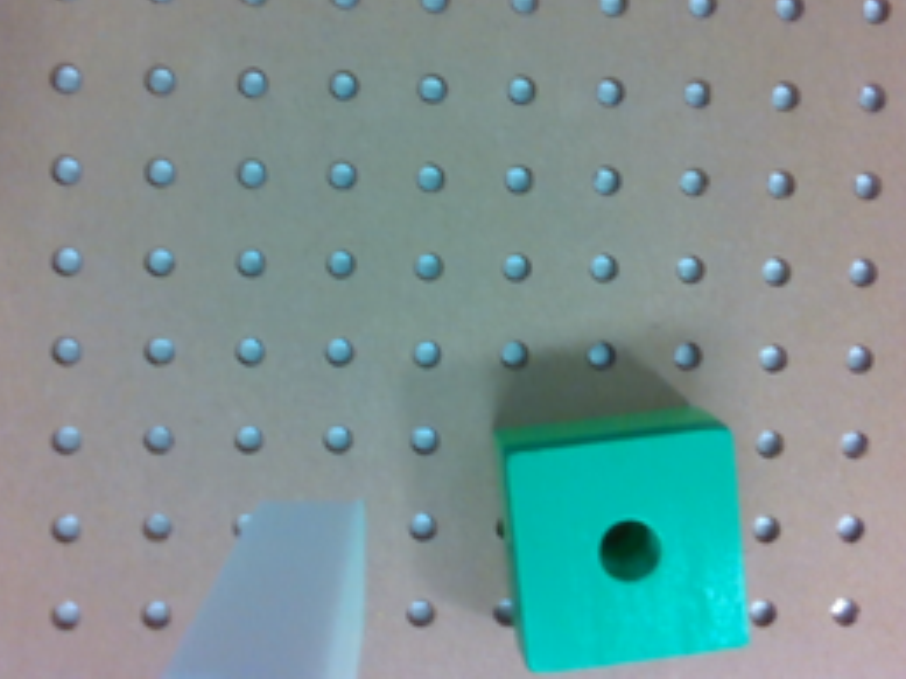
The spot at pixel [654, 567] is 3 cm above the table.
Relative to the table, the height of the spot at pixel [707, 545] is 3 cm.
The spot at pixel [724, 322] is 0 cm above the table.
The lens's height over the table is 30 cm.
